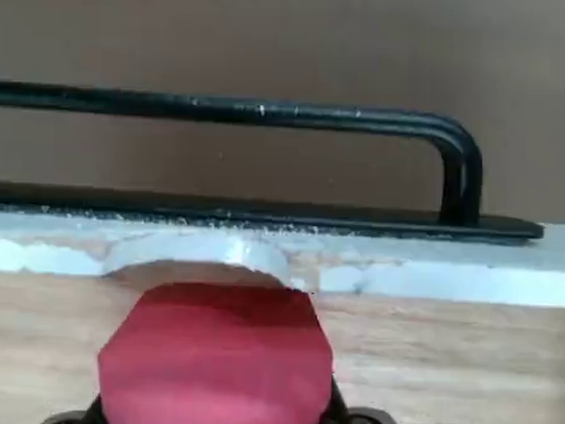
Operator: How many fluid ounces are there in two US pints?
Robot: Two US pints contain 32 US fluid ounces.
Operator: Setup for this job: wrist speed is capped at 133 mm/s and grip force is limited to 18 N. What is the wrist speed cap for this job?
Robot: 133 mm/s
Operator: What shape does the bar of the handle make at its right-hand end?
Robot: It makes a rounded bend of roughly a right angle down to the plate.
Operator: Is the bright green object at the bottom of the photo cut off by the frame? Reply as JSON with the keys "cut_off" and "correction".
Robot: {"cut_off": true, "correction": "The object at the bottom is red, not bright green."}
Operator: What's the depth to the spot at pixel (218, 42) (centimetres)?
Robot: roughly 26.7 cm
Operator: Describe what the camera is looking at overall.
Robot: A black bar handle on a long backing plate crosses the view, with a plain brown surface behind it. Below it runs a pale, chipped-looking edge and a light wood-grain surface. An angular object sits at the bottom of the frame, partly cut off.
